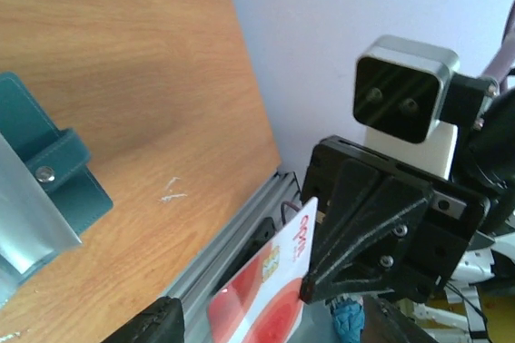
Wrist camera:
If you had to point to where the teal wallet isn't, would you point left or right of centre?
right
Which object has less sideways clearance from the picture's right border, the teal wallet or the card located at [255, 313]?
the card
Moving straight from the camera at a steady speed, which of the teal wallet or the card located at [255, 313] would be reached sooner?
the card
Would a stick that only spans the distance from the camera to the teal wallet be long enough to touch the card located at [255, 313] from the camera?
yes
